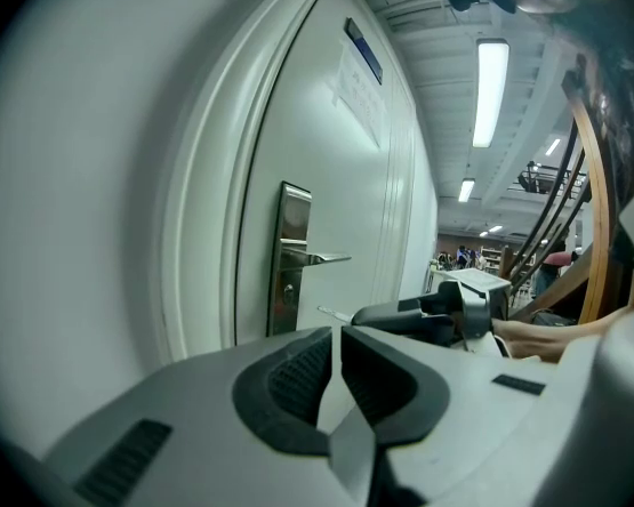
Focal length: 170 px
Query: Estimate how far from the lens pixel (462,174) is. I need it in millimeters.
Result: I'd say 2107 mm.
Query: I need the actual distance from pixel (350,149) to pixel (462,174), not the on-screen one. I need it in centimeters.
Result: Roughly 303.1 cm.
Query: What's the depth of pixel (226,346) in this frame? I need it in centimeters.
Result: Looks like 25.2 cm.
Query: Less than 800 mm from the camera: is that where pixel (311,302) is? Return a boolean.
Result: True
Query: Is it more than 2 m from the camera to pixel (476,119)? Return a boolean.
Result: False
